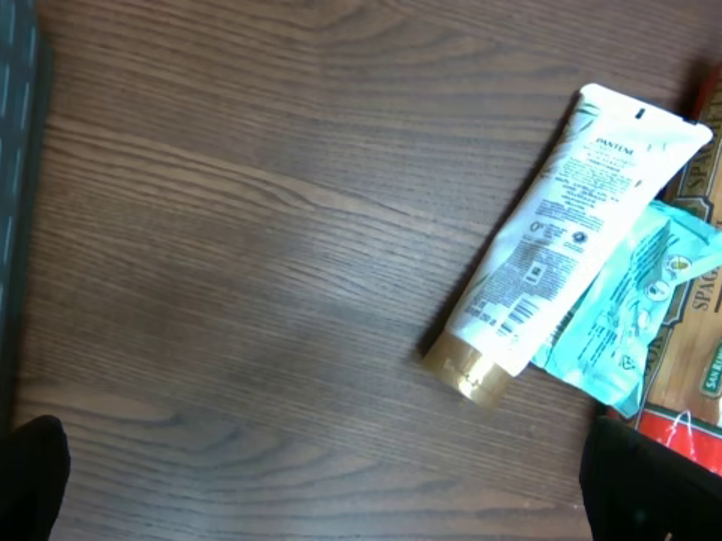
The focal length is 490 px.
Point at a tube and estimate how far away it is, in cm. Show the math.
Position in the image: (563, 226)
Endpoints: (438, 374), (651, 106)
Size in the image = √((651 - 438)² + (374 - 106)²) = 342 px
Real size ≈ 20.9 cm
Distance from the camera = focal length × real size / size in the image = 490 × 20.9 / 342 = 29.9 cm
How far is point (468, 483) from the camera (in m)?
0.32
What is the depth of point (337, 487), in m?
0.31
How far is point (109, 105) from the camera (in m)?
0.31
